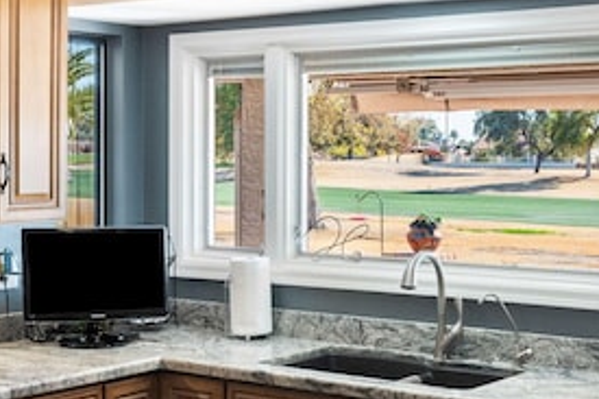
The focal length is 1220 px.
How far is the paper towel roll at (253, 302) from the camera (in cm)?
432.6
